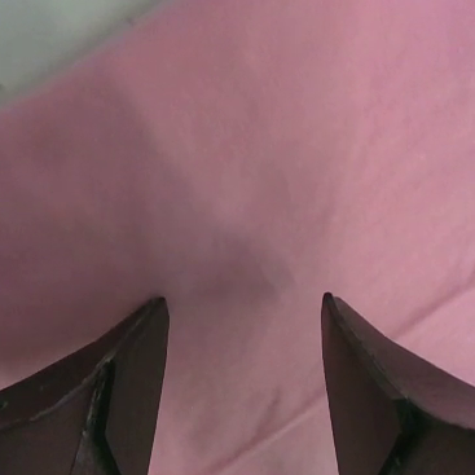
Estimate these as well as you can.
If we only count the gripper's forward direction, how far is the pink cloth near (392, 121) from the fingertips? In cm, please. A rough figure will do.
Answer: 4 cm
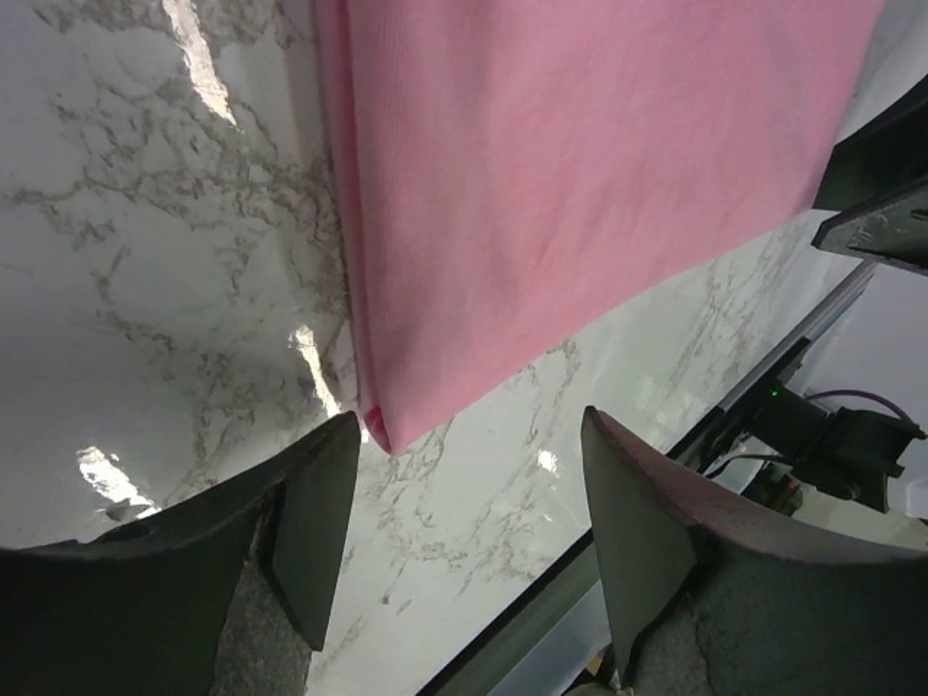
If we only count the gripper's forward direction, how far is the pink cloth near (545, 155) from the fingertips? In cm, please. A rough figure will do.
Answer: 5 cm
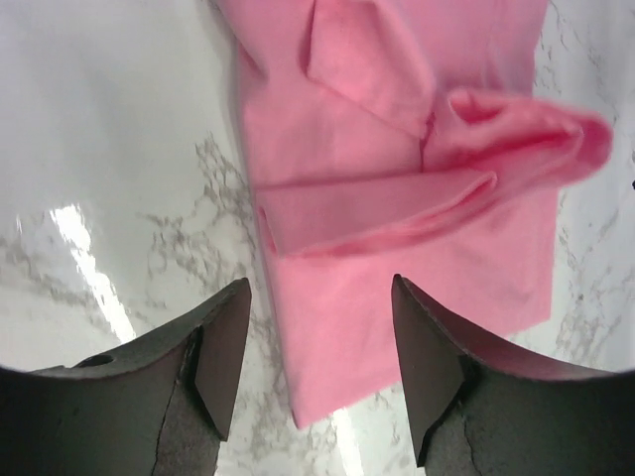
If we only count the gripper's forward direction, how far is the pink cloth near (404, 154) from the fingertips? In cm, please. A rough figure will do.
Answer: 12 cm
